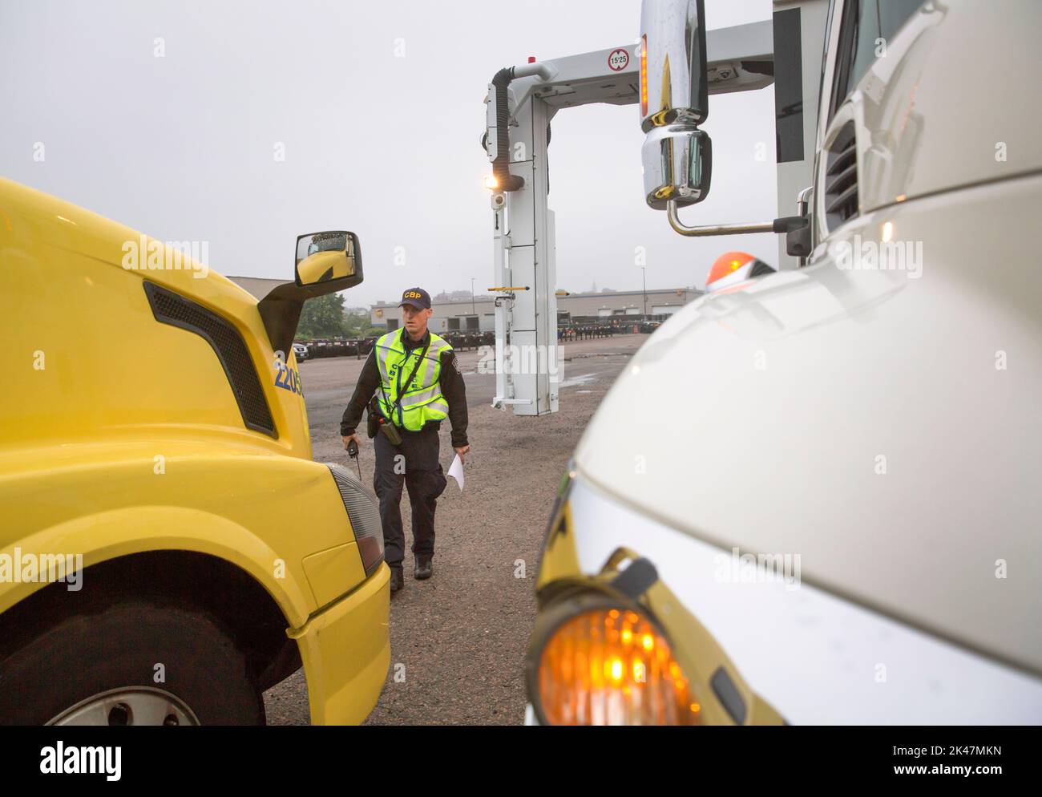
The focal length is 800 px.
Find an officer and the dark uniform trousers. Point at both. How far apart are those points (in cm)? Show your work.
Officer: at (409, 427), depth ≈ 473.8 cm
Dark uniform trousers: at (419, 487), depth ≈ 482.7 cm
Offset across the image ≈ 36.7 cm
Depth offset = 482.7 - 473.8 = 8.9 cm
Distance = √(offset across the image² + depth offset²) = √(36.7² + 8.9²) = 37.8 cm
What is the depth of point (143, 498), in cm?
215.5
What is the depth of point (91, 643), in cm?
208.6
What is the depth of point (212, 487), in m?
2.274
